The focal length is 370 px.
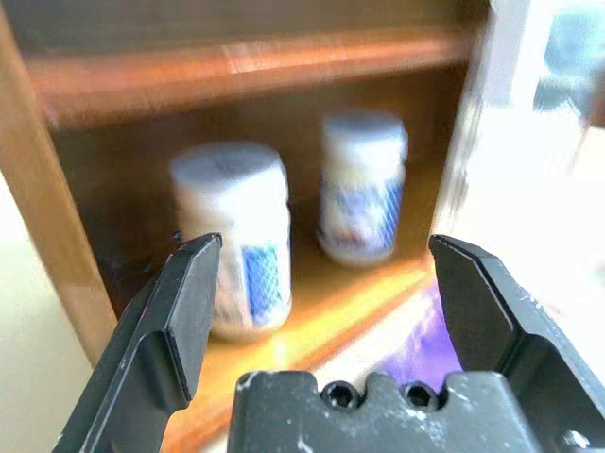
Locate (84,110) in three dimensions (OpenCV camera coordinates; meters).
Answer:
(-0.066, -0.035, 0.111)

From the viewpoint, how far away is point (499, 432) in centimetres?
5.5

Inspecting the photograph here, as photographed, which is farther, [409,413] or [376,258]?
[376,258]

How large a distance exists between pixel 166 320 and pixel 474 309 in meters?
0.067

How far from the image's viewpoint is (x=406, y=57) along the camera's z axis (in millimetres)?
196

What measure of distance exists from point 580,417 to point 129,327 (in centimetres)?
8.2

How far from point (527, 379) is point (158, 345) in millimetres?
71

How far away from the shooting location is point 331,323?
20.6 centimetres

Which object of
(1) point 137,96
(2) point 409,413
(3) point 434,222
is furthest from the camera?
(3) point 434,222

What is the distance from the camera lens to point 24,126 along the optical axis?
3.97 inches

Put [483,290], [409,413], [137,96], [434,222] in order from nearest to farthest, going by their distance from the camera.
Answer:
[409,413] < [483,290] < [137,96] < [434,222]

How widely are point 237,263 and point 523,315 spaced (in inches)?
5.32

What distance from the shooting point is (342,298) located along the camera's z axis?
0.224 m

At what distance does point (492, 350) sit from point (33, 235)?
131 mm

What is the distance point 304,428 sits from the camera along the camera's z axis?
55mm

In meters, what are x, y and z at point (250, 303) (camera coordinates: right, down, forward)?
(-0.027, 0.039, 0.192)

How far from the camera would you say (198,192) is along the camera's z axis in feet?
0.539

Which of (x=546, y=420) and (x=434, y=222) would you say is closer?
(x=546, y=420)

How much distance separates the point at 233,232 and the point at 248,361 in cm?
6.5

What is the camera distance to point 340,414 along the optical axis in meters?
0.057

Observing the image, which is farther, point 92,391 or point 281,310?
point 281,310

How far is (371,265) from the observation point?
0.815ft

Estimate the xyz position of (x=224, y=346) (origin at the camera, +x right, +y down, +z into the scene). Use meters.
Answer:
(-0.041, 0.062, 0.192)
